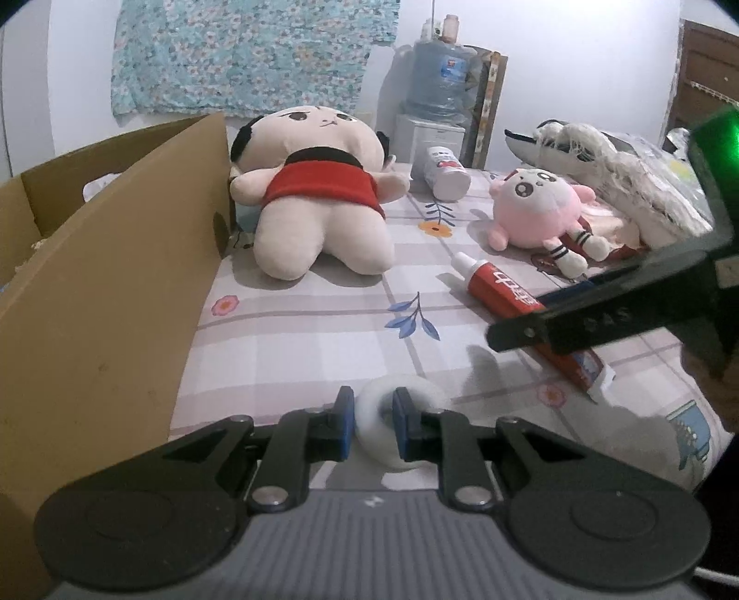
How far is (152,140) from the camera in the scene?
0.24m

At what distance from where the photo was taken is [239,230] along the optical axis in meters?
0.29

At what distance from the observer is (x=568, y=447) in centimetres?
7.2

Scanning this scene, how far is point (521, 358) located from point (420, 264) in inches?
4.50

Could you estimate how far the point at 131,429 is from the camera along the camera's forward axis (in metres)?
0.11

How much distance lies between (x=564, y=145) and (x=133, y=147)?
0.54m

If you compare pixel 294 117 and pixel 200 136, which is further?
pixel 294 117

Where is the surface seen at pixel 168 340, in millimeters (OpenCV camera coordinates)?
(-102, 13, 156)

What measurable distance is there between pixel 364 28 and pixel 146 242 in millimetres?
1624

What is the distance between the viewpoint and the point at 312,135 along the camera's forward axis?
0.25 meters

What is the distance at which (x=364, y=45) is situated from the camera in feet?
3.98

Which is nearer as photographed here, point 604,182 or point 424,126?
point 604,182

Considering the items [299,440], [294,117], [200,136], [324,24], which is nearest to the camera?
[299,440]

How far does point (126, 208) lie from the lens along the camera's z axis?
0.368ft

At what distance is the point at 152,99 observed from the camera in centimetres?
116.2

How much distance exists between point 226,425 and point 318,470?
0.220ft

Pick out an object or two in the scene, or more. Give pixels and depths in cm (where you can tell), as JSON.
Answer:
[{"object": "white soft ring", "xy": [373, 431]}, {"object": "cardboard box", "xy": [111, 296], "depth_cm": 10.4}]

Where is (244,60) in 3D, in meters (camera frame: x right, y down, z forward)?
(-0.559, -1.147, 1.166)
